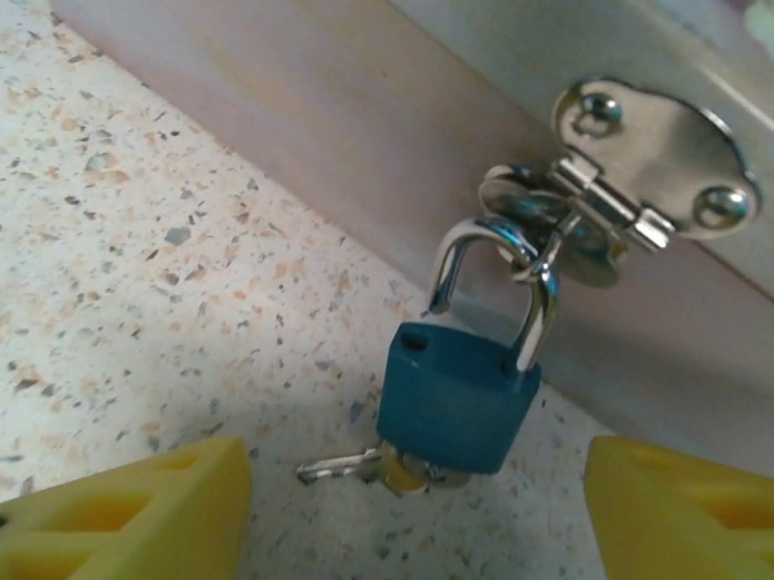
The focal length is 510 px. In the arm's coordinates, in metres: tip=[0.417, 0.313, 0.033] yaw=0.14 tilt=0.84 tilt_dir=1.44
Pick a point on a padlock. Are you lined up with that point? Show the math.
Padlock: pixel (457, 399)
Where the gripper would land if lowered straight down: (417, 462)
Gap right in the image ≈ 0.002 m
Gap up in the image ≈ 0.010 m
Image right, in the arm's axes = (cos(yaw), sin(yaw)) = (cos(0.14), sin(0.14)) = (0.990, 0.140)
Image up, in the arm's axes = (-sin(yaw), cos(yaw)) = (-0.140, 0.990)
Move = gap right × image right + gap up × image up = 0.002 × (0.990, 0.140) + 0.010 × (-0.140, 0.990) = (0.001, 0.010) m
New position = tip + move = (0.417, 0.313) + (0.001, 0.010) = (0.418, 0.323) m
Length of the move = √(0.001² + 0.010²) = 0.010 m
Lined up (within 0.02 m)? 0.010 < 0.02, so yes
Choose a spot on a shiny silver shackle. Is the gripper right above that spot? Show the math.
Shiny silver shackle: pixel (545, 306)
Where the gripper would land if lowered straight down: (417, 462)
Gap right in the image ≈ 0.010 m
Gap up in the image ≈ 0.022 m
Image right, in the arm's axes = (cos(yaw), sin(yaw)) = (cos(0.14), sin(0.14)) = (0.990, 0.140)
Image up, in the arm's axes = (-sin(yaw), cos(yaw)) = (-0.140, 0.990)
Move = gap right × image right + gap up × image up = 0.010 × (0.990, 0.140) + 0.022 × (-0.140, 0.990) = (0.007, 0.023) m
New position = tip + move = (0.417, 0.313) + (0.007, 0.023) = (0.424, 0.336) m
Length of the move = √(0.007² + 0.023²) = 0.024 m
Lined up (within 0.02 m)? 0.024 ≥ 0.02, so no
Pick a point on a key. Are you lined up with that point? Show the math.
Key: pixel (337, 468)
Where the gripper would land if lowered straight down: (417, 462)
Gap right in the image ≈ -0.011 m
Gap up in the image ≈ 0.000 m
Image right, in the arm's axes = (cos(yaw), sin(yaw)) = (cos(0.14), sin(0.14)) = (0.990, 0.140)
Image up, in the arm's axes = (-sin(yaw), cos(yaw)) = (-0.140, 0.990)
Move = gap right × image right + gap up × image up = -0.011 × (0.990, 0.140) + 0.000 × (-0.140, 0.990) = (-0.011, -0.002) m
New position = tip + move = (0.417, 0.313) + (-0.011, -0.002) = (0.406, 0.311) m
Length of the move = √((-0.011)² + (-0.002)²) = 0.011 m
Lined up (within 0.02 m)? 0.011 < 0.02, so yes
